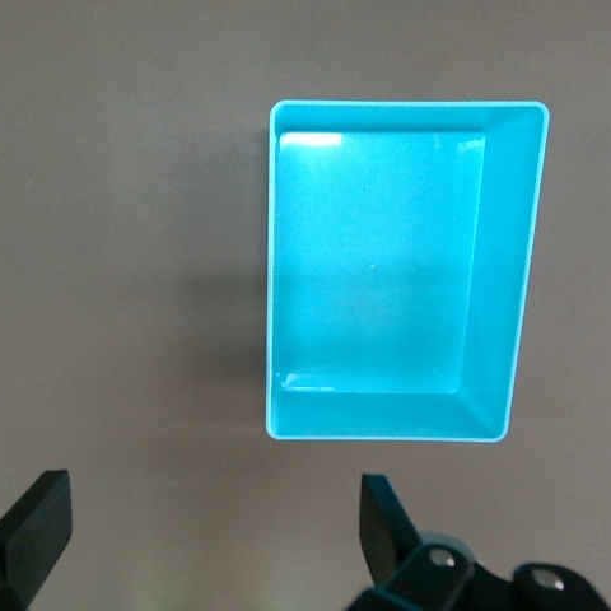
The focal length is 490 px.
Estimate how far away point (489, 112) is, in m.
0.433
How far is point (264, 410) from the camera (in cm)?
59.4
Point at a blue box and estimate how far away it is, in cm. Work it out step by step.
Position in the image: (505, 255)
Edge pixels: (405, 440), (408, 104)
Span in pixels = √((408 - 405)² + (440 - 104)²) = 336 px
Actual span ≈ 31.5 cm
Depth = focal length · actual span / span in pixels = 490 · 31.5 / 336 = 45.9 cm
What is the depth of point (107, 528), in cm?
63.8
